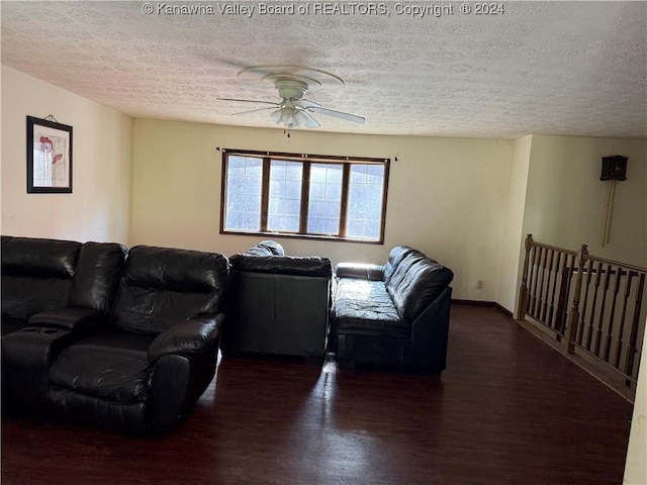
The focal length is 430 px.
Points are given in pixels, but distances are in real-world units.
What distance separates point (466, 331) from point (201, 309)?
313cm

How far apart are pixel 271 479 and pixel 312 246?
4.16 metres

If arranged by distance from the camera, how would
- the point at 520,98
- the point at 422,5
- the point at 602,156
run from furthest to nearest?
the point at 602,156, the point at 520,98, the point at 422,5

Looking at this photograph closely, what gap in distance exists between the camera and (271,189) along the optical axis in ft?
20.2

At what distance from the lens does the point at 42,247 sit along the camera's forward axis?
313 cm

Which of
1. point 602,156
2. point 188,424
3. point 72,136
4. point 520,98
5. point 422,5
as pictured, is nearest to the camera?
point 422,5

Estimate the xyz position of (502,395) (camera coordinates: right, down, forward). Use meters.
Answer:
(1.36, 1.16, 3.29)

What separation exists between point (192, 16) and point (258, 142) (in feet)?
12.2

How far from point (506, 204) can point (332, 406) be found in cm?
424

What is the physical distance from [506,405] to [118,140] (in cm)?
526

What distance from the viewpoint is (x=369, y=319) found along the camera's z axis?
358 centimetres

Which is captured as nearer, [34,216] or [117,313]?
[117,313]

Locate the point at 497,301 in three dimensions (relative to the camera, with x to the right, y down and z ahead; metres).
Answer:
(2.43, 0.82, 6.05)

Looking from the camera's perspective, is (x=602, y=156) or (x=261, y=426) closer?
(x=261, y=426)

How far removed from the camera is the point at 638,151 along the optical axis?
5402mm

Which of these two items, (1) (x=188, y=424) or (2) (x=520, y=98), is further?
(2) (x=520, y=98)

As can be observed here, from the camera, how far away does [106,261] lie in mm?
3100

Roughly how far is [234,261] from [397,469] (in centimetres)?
202

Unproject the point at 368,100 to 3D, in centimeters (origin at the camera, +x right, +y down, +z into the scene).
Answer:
(42, -131, 401)

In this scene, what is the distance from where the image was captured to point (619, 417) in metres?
3.00

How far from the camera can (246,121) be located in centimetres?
557

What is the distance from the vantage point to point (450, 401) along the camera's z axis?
3156mm

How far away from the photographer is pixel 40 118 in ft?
12.9
